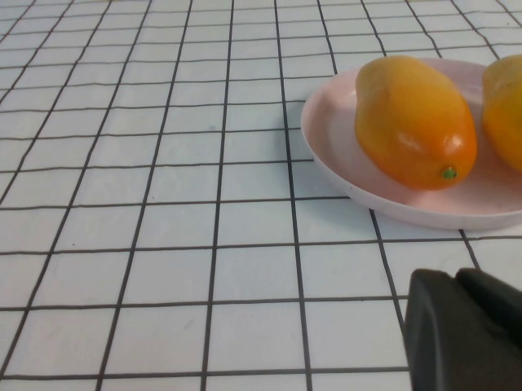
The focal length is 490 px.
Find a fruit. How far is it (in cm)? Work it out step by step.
Pixel: (413, 120)
Edge pixels: (355, 122), (473, 122)
Span in the image = 473 − 355 = 118 px
Real span ≈ 7.0 cm
Distance from the camera = focal length × real span ÷ span in the image = 490 × 7.0 ÷ 118 = 29.1 cm
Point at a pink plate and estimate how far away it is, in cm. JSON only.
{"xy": [484, 201], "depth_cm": 30.9}
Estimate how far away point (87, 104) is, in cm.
42.3
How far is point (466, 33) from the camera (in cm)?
48.9
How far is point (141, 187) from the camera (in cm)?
33.8
